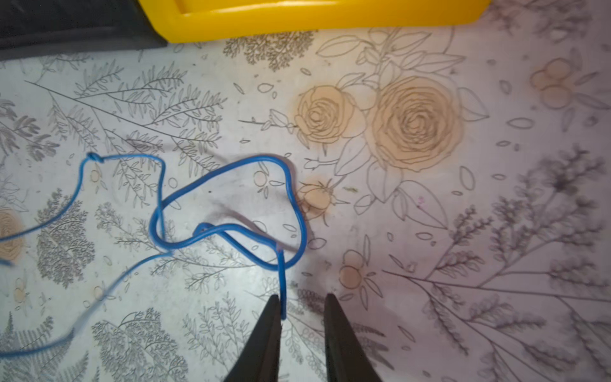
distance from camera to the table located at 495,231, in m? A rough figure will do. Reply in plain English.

The z-distance from the camera to the table located at 495,231 is 0.09 metres.

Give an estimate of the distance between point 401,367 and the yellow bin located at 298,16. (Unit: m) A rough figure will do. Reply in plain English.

The actual distance between point 401,367 and the yellow bin located at 298,16 is close to 0.14 metres.

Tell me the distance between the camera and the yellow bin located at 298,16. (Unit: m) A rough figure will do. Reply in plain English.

The picture puts the yellow bin located at 298,16 at a depth of 0.07 metres.

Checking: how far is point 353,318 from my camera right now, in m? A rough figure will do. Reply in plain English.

In this image, the depth of point 353,318 is roughly 0.10 metres.

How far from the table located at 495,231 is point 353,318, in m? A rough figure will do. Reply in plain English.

Taking depth into account, point 353,318 and the table located at 495,231 are 0.07 metres apart.

